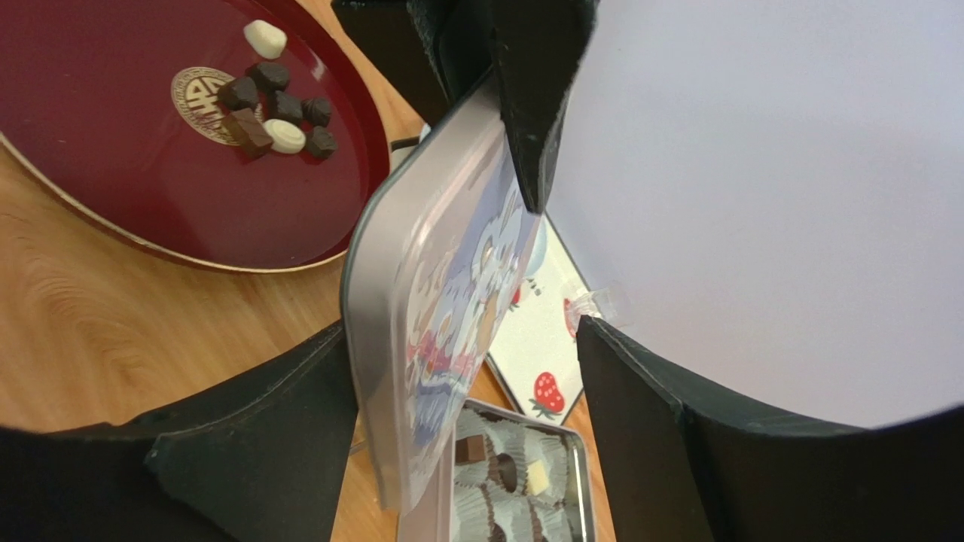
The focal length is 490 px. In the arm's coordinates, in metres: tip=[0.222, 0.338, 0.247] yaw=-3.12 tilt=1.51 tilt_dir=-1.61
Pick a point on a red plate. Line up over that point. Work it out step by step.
Red plate: at (114, 193)
Going straight down, the gripper lands at: (200, 455)
Gap right in the image ~ -0.100 m
Gap up in the image ~ 0.140 m
Image right, in the arm's axes = (cos(yaw), sin(yaw)) = (cos(-3.12), sin(-3.12)) = (-1.000, -0.022)
Image up, in the arm's axes = (-sin(yaw), cos(yaw)) = (0.022, -1.000)
Move = gap right * image right + gap up * image up = -0.100 * (-1.000, -0.022) + 0.140 * (0.022, -1.000) = (0.103, -0.138) m
Target = tip + move = (0.222, 0.338) + (0.103, -0.138) = (0.325, 0.200) m
Length of the move = sqrt(0.103**2 + (-0.138)**2) = 0.172 m
Lined up before the move (within 0.02 m)? 0.172 >= 0.02, so no
